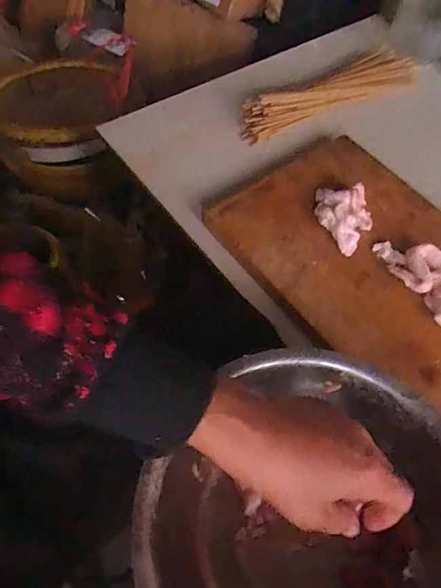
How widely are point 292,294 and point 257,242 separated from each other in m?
0.062

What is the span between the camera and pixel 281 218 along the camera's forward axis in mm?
457

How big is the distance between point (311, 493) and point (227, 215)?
0.274 meters

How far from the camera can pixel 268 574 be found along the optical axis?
13.42 inches

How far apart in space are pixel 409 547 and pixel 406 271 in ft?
0.754

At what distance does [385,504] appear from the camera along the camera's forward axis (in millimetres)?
291

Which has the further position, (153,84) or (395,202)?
(153,84)

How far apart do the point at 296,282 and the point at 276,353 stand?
0.307ft

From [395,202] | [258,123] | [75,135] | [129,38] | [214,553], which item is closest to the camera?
[214,553]

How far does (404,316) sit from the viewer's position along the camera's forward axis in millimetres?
413

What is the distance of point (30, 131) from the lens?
0.677 m

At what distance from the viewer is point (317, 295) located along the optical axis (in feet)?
1.356

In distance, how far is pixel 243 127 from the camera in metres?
0.539

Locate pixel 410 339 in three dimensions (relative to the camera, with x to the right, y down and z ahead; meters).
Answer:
(0.165, 0.040, 0.403)

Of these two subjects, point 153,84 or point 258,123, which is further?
point 153,84

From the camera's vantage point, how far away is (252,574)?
0.339m

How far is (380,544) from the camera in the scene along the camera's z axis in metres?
0.349

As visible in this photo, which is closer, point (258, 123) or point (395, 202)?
point (395, 202)

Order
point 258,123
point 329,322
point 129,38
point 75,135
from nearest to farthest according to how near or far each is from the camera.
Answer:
point 329,322 < point 258,123 < point 75,135 < point 129,38

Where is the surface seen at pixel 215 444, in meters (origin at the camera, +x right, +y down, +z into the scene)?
(-0.003, 0.086, 0.266)

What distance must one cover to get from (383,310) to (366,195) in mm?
128

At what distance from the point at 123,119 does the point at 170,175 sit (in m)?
0.103

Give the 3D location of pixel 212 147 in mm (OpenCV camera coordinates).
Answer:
(-9, -169, 533)
